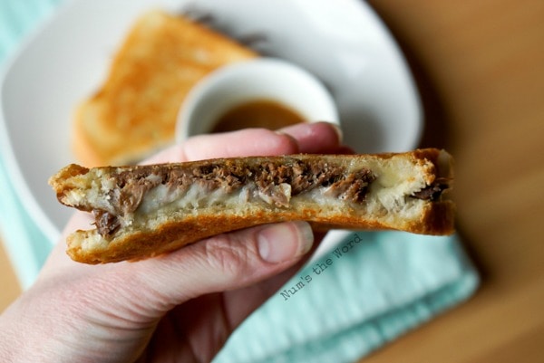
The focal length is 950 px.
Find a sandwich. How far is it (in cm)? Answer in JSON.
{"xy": [253, 197], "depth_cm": 30.7}
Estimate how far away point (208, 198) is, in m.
0.305
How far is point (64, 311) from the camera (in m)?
0.333
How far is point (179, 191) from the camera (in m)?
0.303
